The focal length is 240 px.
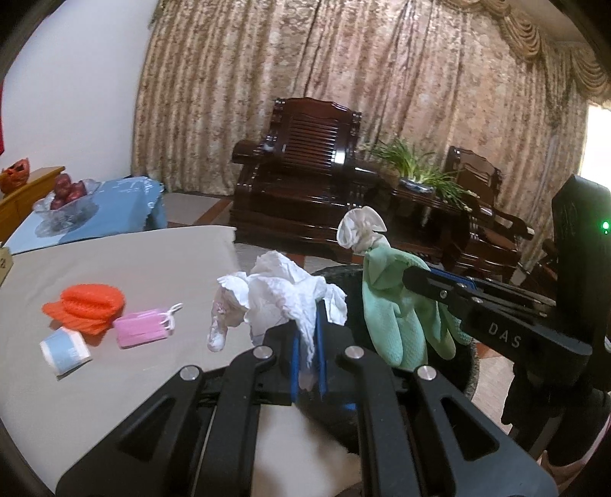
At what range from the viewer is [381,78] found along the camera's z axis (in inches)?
62.22

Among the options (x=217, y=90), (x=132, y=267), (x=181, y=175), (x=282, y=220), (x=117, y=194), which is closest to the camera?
(x=132, y=267)

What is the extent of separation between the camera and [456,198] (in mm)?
1492

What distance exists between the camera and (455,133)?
5.648 feet

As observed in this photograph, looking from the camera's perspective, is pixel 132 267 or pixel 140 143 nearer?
pixel 132 267

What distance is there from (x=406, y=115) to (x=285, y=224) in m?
1.459

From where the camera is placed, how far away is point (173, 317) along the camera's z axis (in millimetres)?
302

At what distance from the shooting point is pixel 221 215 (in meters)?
1.780

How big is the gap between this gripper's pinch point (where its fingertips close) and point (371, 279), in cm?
6.8

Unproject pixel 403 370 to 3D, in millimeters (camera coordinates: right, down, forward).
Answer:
(33, 41, 69)

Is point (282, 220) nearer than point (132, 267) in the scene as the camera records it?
No

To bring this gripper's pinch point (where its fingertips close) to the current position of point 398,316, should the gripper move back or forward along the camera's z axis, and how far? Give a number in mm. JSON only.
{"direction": "forward", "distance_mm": 29}

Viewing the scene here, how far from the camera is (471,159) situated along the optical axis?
69.65 inches

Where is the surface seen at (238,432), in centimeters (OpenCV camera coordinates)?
(-1.7, 4.4, 4.3)

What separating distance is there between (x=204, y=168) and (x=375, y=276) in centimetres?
228.4

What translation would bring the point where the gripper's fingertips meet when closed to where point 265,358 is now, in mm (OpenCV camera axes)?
(-14, 2, -57)

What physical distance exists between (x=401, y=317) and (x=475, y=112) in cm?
256.8

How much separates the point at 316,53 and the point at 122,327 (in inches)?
85.17

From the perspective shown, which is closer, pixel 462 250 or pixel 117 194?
pixel 117 194

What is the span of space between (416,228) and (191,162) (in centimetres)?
220.9

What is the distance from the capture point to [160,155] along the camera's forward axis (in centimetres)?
190.4

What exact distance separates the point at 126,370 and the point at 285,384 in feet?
0.932

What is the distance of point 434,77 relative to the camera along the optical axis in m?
1.466

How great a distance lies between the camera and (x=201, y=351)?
10.53 inches

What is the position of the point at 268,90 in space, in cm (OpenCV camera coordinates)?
(-33.6, -137.9, 165.5)

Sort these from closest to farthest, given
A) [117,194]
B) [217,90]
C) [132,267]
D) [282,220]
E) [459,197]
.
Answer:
1. [132,267]
2. [117,194]
3. [282,220]
4. [459,197]
5. [217,90]

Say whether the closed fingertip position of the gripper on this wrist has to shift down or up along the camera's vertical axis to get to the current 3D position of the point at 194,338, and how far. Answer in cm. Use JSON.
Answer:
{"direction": "down", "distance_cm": 8.5}
